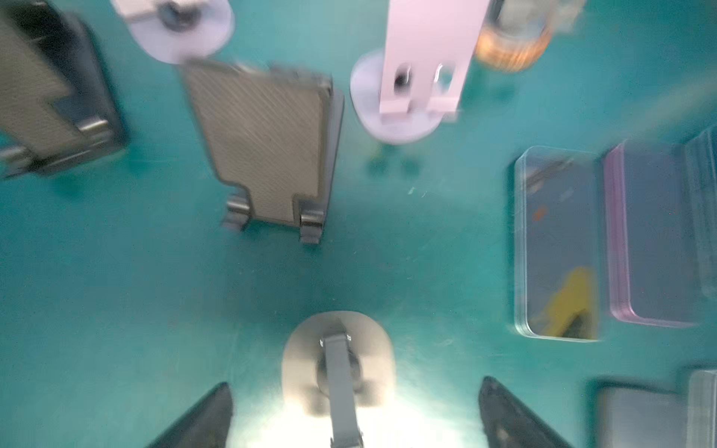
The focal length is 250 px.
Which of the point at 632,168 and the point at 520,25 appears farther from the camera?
the point at 632,168

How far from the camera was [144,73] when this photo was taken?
21.0cm

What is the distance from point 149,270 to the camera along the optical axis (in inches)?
7.32

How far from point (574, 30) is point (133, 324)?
1.559 ft

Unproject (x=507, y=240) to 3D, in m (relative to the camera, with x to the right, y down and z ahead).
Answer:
(0.133, -0.005, 0.217)

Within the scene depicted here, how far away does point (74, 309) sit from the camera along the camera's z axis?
177mm

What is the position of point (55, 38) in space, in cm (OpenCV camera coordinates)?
(-23.1, -15.4, 19.7)

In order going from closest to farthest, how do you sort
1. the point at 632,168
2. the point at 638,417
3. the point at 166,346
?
the point at 166,346, the point at 638,417, the point at 632,168

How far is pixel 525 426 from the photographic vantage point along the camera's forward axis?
0.07 m

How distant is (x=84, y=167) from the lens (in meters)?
0.19

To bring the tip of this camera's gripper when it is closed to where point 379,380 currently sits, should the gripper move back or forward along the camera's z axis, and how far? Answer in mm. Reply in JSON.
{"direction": "forward", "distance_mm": 94}

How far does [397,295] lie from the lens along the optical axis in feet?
0.66

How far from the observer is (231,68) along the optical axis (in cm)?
10.9

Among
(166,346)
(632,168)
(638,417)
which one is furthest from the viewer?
(632,168)

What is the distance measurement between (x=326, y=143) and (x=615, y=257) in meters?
0.27

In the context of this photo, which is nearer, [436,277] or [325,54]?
[436,277]

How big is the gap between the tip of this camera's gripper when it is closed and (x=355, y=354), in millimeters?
99

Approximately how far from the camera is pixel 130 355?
17.6cm

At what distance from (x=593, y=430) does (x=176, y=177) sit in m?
0.38

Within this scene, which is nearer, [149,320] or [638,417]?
[149,320]

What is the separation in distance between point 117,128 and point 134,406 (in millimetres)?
188

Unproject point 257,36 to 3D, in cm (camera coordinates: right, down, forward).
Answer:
(-8.6, -17.7, 22.6)

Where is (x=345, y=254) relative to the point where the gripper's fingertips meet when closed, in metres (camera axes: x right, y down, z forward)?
(-0.006, -0.045, 0.108)

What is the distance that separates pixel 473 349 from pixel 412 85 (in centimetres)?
18.9

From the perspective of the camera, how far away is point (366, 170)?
21.5 centimetres

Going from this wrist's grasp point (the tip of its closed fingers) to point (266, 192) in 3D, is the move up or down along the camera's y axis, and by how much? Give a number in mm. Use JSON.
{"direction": "up", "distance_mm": 84}

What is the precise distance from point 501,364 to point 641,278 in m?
0.15
